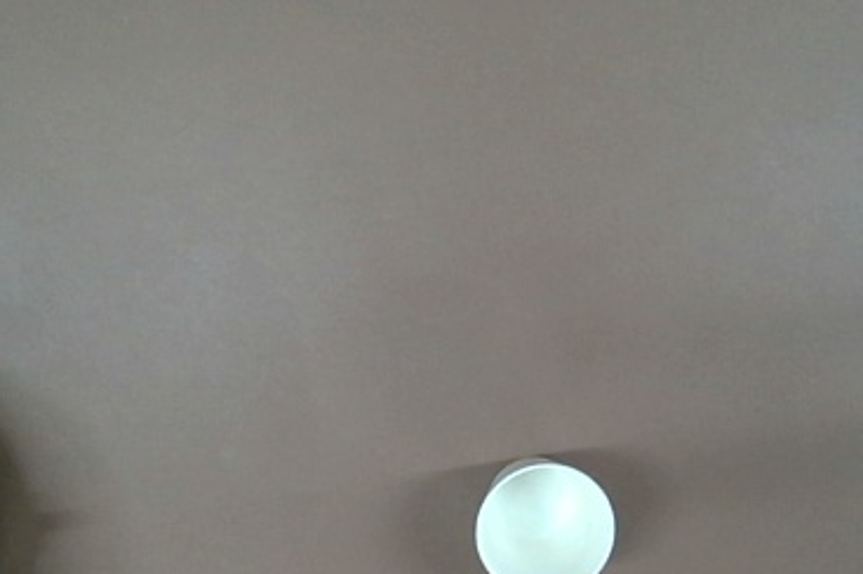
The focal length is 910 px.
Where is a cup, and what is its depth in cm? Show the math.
Pixel: (546, 525)
Endpoints: (484, 499), (608, 561)
Span in pixels = √((608 − 484)² + (561 − 499)²) = 139 px
Real span ≈ 8.0 cm
Distance = focal length × real span / span in pixels = 910 × 8.0 / 139 = 52.4 cm
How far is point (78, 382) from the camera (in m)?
0.58
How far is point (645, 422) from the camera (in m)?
0.58
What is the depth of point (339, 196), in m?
0.56
